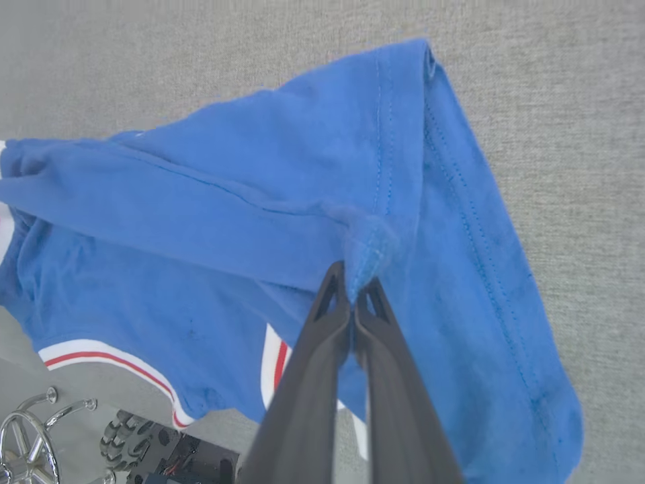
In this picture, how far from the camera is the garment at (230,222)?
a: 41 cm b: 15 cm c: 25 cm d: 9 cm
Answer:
b
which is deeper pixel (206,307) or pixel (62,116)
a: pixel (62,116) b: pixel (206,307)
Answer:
a
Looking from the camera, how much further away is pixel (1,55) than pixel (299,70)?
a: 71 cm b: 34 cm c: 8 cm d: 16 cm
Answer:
d
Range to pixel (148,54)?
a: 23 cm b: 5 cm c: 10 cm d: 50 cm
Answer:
a
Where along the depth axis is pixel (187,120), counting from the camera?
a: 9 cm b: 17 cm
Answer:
b
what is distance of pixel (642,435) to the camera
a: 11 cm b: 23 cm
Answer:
a
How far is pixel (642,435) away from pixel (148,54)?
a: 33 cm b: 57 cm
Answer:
a
